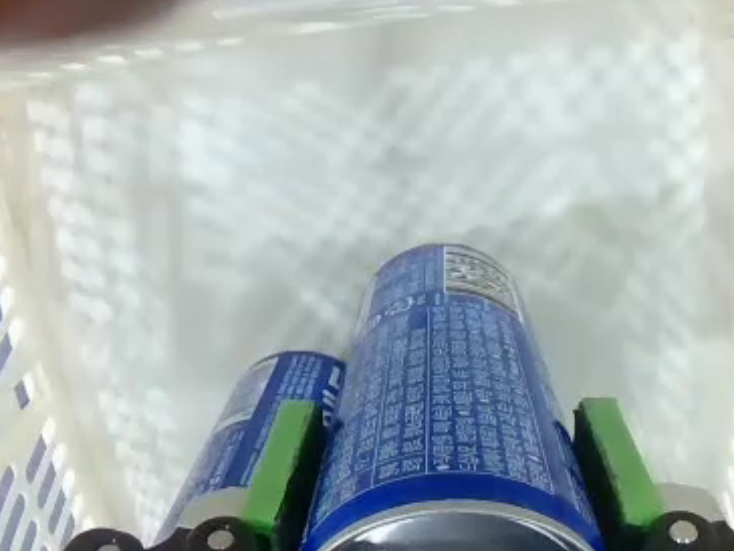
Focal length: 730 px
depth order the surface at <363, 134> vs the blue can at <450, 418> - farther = the surface at <363, 134>
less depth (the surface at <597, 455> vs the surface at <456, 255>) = the surface at <597, 455>
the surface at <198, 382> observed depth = 0.248 meters
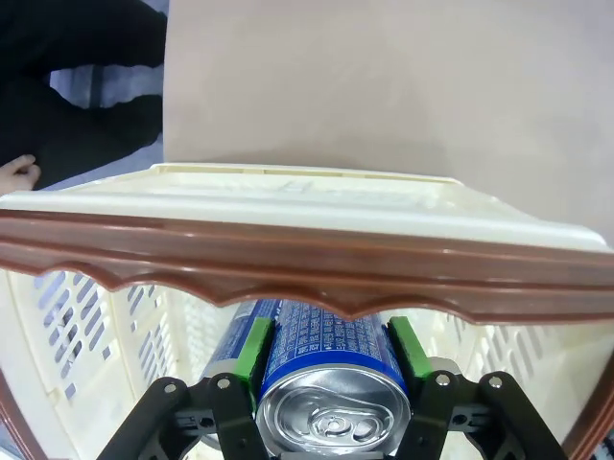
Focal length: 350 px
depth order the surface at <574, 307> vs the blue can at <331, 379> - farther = the blue can at <331, 379>
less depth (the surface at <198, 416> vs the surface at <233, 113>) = the surface at <198, 416>
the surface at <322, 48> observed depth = 0.234 meters
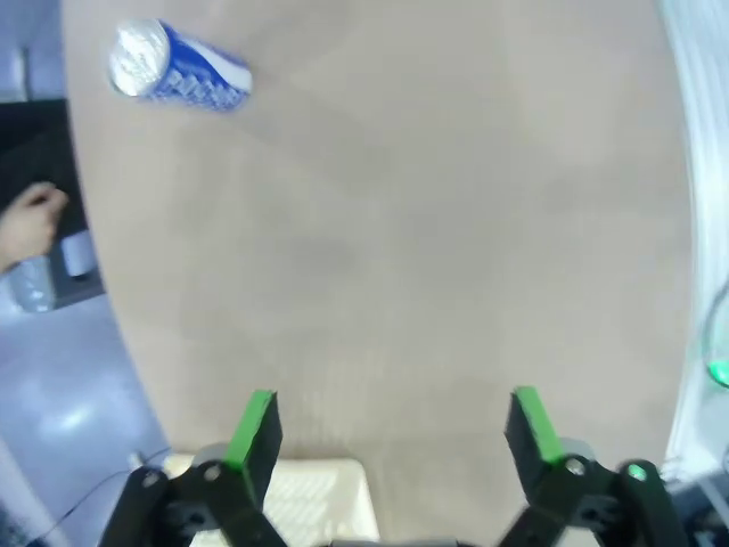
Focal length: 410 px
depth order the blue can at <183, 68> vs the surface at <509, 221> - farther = the surface at <509, 221>
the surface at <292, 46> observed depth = 0.302 meters
